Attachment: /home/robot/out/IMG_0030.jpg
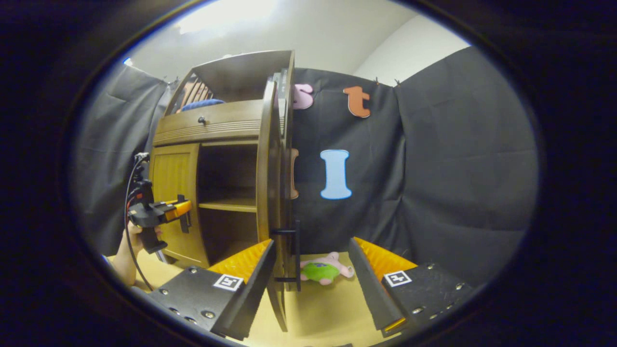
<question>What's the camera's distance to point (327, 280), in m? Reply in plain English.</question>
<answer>The depth is 0.455 m.</answer>
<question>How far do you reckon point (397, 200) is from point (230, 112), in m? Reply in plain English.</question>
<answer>1.050 m</answer>
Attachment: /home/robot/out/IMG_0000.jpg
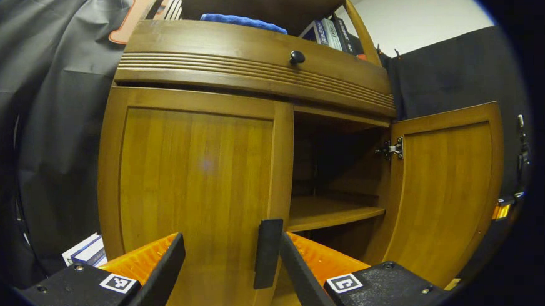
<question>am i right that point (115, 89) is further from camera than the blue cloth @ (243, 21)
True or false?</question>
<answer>False</answer>
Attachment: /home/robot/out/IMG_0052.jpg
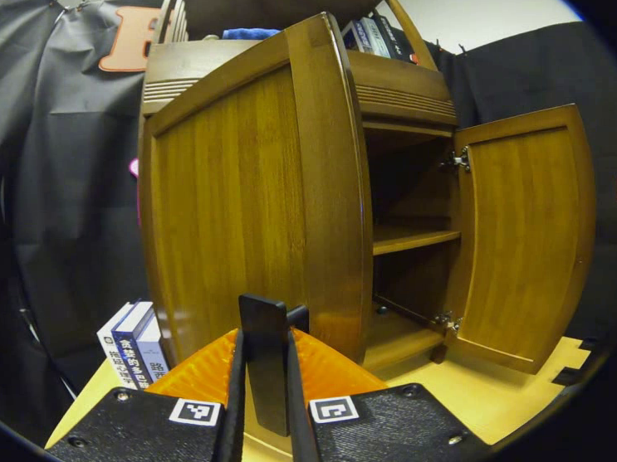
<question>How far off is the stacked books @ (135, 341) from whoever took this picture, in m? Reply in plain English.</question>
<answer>Looks like 0.291 m.</answer>
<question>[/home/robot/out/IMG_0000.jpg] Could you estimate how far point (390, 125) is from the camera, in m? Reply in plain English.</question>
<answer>Depth: 0.389 m.</answer>
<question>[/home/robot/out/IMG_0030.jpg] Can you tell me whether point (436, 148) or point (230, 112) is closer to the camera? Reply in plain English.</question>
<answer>Closer: point (230, 112)</answer>
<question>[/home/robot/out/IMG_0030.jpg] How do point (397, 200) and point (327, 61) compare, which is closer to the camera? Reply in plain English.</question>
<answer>The closer one is point (397, 200).</answer>
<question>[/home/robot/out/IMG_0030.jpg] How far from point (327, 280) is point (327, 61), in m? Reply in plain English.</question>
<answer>Around 2.771 m, point to point.</answer>
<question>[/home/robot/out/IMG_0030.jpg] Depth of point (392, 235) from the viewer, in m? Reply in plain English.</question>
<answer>About 0.876 m from the camera.</answer>
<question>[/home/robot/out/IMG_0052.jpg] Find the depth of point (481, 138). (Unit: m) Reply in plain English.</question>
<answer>Its depth is about 0.372 m.</answer>
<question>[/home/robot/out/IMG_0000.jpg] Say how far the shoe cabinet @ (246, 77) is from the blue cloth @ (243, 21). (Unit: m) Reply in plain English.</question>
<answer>Just about 0.160 m.</answer>
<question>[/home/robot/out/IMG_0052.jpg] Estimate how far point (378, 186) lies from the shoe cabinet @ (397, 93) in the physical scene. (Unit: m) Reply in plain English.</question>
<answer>Straight line: 0.363 m.</answer>
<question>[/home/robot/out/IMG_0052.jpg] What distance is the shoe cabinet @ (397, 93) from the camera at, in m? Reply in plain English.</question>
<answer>Around 0.370 m.</answer>
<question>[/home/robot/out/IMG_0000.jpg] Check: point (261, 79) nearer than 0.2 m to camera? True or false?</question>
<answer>False</answer>
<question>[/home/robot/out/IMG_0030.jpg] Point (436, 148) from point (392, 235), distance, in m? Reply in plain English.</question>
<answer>It's about 0.695 m.</answer>
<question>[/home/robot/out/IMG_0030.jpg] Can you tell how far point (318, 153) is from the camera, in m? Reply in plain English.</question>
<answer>Roughly 0.859 m.</answer>
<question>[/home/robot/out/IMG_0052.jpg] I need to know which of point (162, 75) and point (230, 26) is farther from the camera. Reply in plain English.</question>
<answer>I think point (230, 26).</answer>
